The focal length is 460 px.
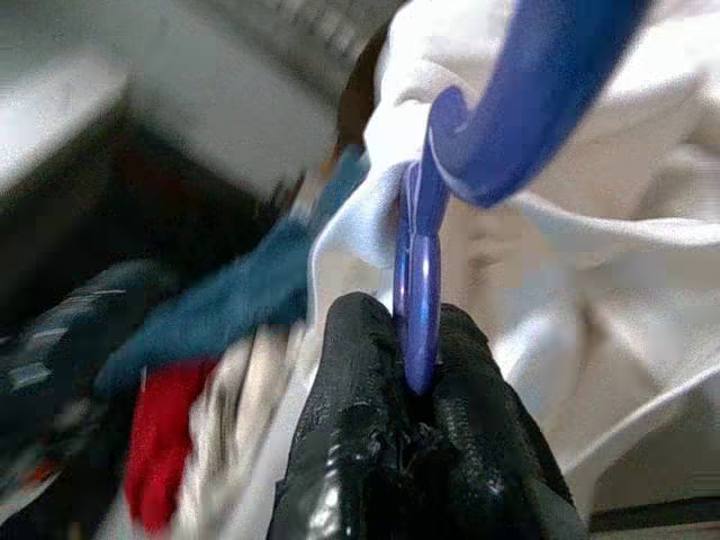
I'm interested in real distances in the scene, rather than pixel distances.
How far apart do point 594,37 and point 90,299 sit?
0.205m

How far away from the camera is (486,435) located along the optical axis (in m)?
0.057

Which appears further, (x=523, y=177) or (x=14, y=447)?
(x=14, y=447)

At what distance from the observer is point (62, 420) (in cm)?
19.7

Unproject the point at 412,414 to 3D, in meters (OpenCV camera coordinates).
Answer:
(0.006, 0.021, 0.063)

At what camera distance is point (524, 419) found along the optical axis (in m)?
0.064

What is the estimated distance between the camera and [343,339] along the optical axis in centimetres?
7.2

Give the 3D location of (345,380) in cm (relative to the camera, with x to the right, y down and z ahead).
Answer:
(-0.3, 1.6, 6.3)

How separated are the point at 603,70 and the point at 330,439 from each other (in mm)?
49

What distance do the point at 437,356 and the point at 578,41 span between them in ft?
0.150

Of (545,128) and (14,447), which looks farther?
(14,447)

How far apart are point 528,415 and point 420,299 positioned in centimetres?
2.3

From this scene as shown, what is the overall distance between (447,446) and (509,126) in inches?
1.54

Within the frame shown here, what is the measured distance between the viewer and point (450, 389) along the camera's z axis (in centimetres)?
6.5

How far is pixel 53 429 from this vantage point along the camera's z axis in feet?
0.643

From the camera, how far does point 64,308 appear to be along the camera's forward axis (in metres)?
0.184

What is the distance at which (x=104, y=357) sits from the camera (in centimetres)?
19.5

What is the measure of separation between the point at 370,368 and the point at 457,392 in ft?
0.041

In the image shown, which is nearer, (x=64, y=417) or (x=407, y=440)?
(x=407, y=440)

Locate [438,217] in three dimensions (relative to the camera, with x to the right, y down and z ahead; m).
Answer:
(0.011, -0.007, 0.067)

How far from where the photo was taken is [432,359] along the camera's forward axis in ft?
0.219
